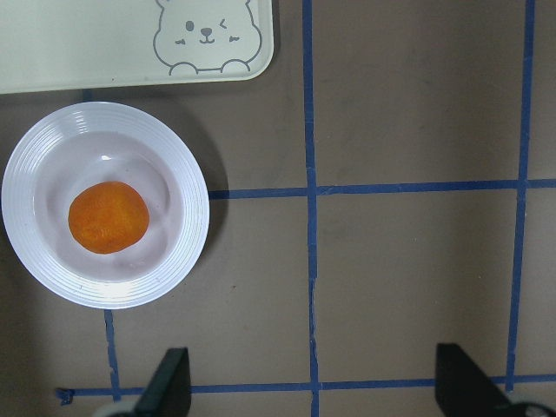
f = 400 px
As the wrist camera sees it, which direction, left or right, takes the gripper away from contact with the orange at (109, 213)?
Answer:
right
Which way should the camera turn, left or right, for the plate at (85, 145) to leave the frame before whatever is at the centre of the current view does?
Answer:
right
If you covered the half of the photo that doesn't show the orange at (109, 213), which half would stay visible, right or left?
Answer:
left
